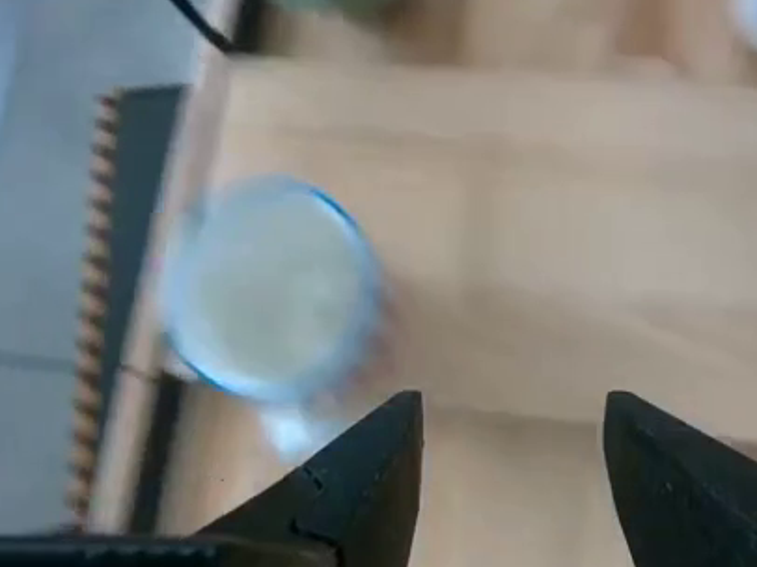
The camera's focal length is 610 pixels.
Width across the mug at (271, 310), please. (Unit: cm) Answer in JSON.
Answer: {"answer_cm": 8.8}
Could you estimate how far the mug at (271, 310) is from the camera (cm)? Answer in JSON.
Answer: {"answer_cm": 23.1}
